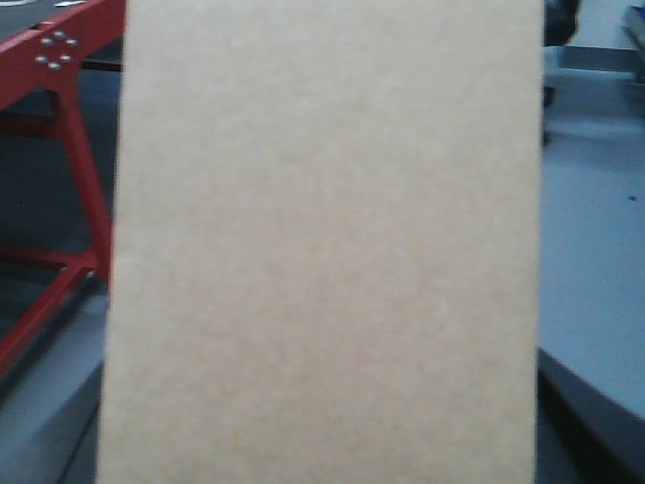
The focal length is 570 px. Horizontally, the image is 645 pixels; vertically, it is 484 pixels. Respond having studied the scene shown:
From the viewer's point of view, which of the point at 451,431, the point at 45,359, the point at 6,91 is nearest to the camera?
the point at 451,431

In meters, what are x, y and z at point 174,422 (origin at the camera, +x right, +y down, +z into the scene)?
(-0.019, 0.023, 0.073)

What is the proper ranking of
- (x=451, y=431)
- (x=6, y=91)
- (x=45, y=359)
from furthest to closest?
(x=45, y=359), (x=6, y=91), (x=451, y=431)

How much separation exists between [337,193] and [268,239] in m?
0.011

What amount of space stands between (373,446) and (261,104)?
1.82 inches

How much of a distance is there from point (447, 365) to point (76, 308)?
1519 millimetres

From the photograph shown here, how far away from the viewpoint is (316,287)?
73 mm

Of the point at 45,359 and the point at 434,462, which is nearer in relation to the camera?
the point at 434,462

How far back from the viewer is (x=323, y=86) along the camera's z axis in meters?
0.074

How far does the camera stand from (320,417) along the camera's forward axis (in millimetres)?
73

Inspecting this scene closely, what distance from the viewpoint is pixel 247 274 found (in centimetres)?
7.4

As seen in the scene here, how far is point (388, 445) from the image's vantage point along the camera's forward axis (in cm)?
7.3

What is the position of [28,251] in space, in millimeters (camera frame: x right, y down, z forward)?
(-797, 24, 1536)

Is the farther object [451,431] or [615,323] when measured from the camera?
[615,323]

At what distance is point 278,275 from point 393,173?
0.020 m

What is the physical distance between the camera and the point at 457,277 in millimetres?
74

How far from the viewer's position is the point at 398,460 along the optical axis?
73mm

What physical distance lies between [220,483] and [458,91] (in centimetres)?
5.9

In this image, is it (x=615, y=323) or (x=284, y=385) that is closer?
(x=284, y=385)

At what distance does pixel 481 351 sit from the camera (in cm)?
7.4

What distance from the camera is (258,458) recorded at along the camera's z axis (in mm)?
74

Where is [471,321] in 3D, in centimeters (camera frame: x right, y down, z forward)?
(1.9, 1.0, 7.4)
